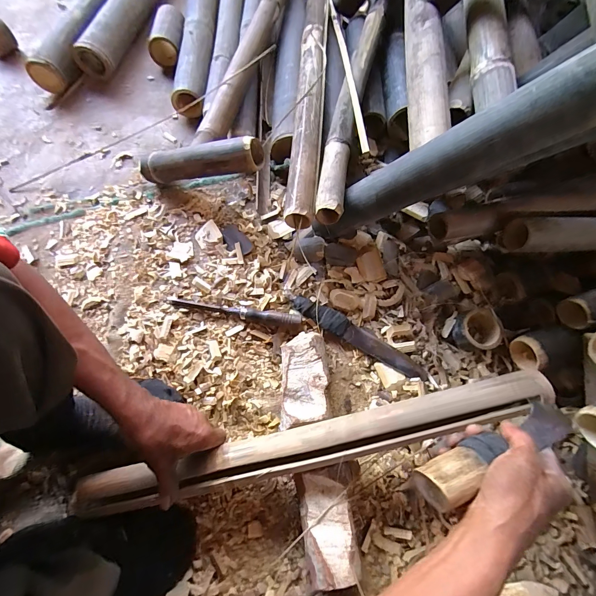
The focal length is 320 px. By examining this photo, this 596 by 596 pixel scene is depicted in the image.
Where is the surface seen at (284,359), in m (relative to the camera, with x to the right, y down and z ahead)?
(-0.023, 0.100, 0.519)

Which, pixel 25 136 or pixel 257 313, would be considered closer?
pixel 257 313

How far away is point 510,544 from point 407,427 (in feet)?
0.564

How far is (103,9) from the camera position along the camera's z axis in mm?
728

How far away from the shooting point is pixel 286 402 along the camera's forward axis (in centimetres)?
50.1

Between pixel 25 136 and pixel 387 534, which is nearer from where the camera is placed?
pixel 387 534

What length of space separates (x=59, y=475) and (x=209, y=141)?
59.7 centimetres

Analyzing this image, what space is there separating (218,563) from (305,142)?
0.672 meters

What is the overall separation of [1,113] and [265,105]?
0.605 m

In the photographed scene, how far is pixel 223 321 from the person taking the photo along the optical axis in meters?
0.573

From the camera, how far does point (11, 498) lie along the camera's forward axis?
458 mm

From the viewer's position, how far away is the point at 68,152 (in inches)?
27.25

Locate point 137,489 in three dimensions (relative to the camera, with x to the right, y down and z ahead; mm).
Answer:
(-217, 258, 426)

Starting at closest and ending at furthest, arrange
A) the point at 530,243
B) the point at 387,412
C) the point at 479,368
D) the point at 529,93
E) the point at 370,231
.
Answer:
the point at 529,93 → the point at 387,412 → the point at 530,243 → the point at 479,368 → the point at 370,231

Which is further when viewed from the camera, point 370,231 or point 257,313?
point 370,231

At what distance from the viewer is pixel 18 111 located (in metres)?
0.725

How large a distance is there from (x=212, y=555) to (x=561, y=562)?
503 millimetres

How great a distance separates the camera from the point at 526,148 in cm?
37.2

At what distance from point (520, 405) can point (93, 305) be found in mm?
692

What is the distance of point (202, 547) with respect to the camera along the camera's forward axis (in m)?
0.453

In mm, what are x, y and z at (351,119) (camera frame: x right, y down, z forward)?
(97, -328, 586)

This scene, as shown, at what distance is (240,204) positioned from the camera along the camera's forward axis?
26.05 inches

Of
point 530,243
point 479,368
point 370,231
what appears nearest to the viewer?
point 530,243
